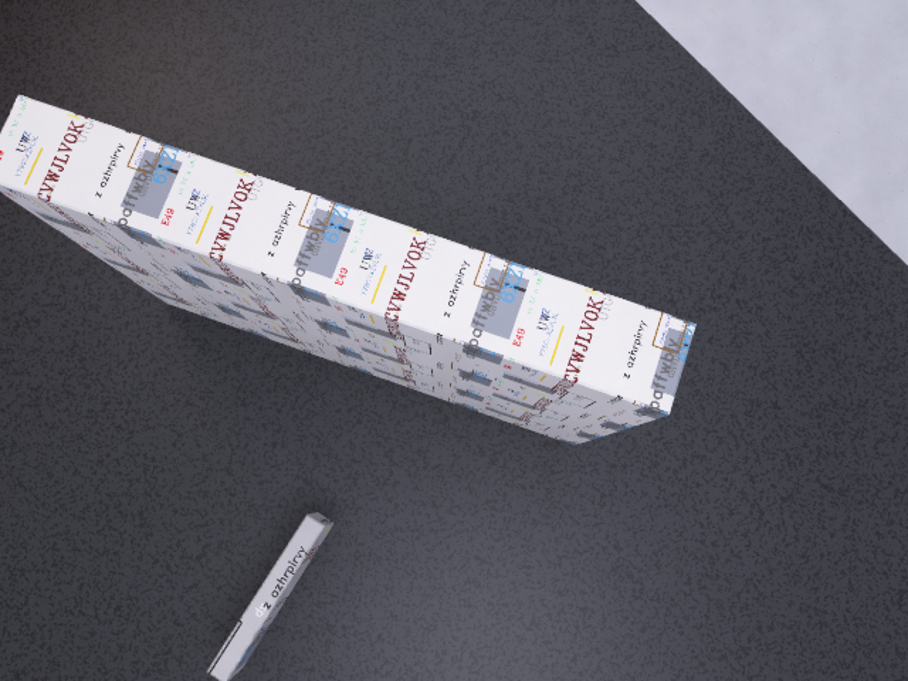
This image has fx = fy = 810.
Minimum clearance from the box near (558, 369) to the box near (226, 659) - 77 millimeters
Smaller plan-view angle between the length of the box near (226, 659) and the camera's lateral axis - 58°
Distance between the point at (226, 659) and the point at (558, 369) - 231 millimeters
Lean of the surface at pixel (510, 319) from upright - 90°
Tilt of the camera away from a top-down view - 10°
